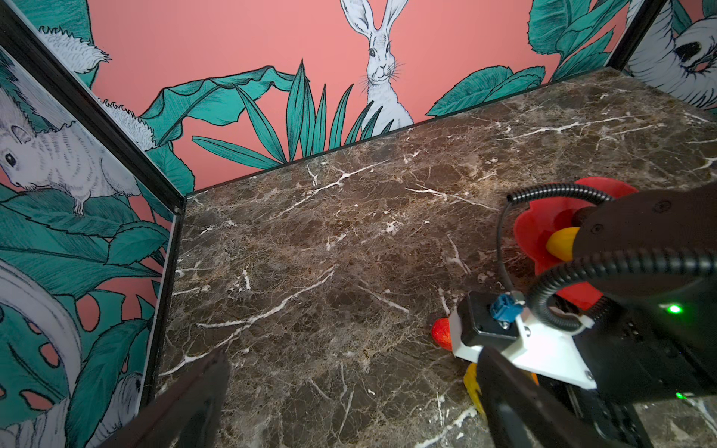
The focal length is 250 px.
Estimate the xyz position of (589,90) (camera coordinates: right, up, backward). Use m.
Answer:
(0.587, 0.293, -0.622)

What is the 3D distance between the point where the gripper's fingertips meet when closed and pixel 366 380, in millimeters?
277

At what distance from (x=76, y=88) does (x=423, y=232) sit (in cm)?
62.4

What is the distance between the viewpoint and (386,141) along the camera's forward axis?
0.609 metres

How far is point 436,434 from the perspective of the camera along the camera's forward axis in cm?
28.7

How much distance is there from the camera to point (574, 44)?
609mm

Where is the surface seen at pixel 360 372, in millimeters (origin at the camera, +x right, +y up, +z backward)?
(9, -193, -333)

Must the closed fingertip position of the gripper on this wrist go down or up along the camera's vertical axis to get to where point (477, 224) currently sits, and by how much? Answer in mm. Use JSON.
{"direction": "up", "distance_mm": 38}

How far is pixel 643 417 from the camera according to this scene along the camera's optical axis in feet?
0.889

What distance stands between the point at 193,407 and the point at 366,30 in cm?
55.9

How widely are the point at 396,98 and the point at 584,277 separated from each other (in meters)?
0.533

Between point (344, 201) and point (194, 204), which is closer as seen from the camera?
point (344, 201)

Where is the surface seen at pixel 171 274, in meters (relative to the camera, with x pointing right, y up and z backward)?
(-0.345, -0.101, -0.476)

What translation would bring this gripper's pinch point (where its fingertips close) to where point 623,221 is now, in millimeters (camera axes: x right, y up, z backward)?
(140, 49, -35)

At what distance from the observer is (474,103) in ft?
2.114

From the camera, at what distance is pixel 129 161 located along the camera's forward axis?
496 millimetres

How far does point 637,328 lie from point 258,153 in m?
0.616

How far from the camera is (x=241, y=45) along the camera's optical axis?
443mm

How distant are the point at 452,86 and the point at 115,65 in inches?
25.94

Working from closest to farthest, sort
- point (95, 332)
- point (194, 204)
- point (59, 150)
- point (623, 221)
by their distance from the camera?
point (623, 221) < point (95, 332) < point (59, 150) < point (194, 204)

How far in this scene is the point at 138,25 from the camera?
1.293 feet

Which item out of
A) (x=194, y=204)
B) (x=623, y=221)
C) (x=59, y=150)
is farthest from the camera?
(x=194, y=204)

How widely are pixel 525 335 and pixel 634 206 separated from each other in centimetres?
10.5

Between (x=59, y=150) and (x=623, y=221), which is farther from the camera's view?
(x=59, y=150)

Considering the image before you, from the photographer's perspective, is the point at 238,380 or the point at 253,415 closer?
the point at 253,415

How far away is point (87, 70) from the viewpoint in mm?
412

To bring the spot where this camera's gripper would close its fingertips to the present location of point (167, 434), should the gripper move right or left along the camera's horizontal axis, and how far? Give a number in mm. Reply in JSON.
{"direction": "left", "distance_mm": 46}
